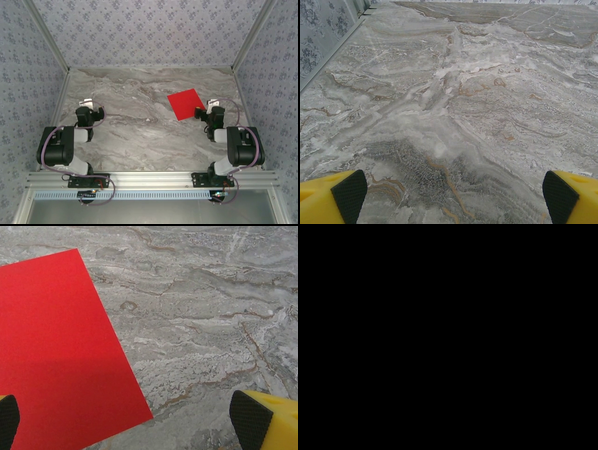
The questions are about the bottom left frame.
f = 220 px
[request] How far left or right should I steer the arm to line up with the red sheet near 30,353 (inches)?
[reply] 2.8 to the left
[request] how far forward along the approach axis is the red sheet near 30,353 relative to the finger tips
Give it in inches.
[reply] 2.8
